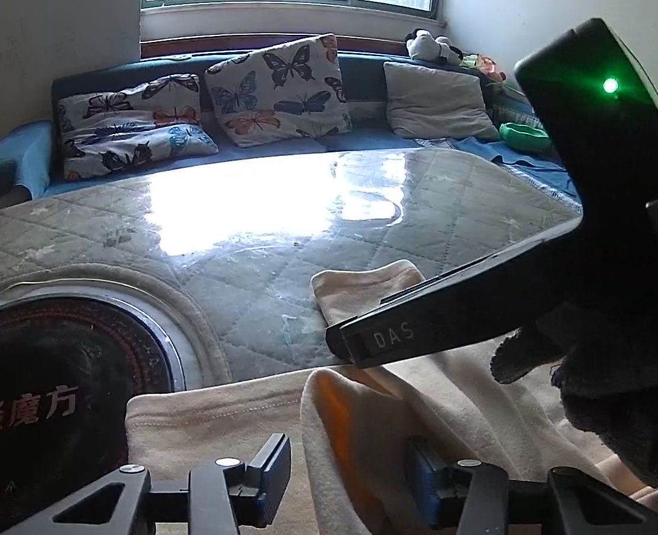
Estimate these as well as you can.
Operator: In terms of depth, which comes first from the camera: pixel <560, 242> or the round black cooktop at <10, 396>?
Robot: Pixel <560, 242> is closest.
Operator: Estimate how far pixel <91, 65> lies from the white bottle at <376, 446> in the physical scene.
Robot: I can't find the white bottle in this picture.
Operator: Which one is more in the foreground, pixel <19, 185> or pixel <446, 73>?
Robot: Pixel <19, 185> is nearer.
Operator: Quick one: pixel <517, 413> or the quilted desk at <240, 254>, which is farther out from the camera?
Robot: It's the quilted desk at <240, 254>.
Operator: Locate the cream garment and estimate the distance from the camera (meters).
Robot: <240, 414>, 0.20 m
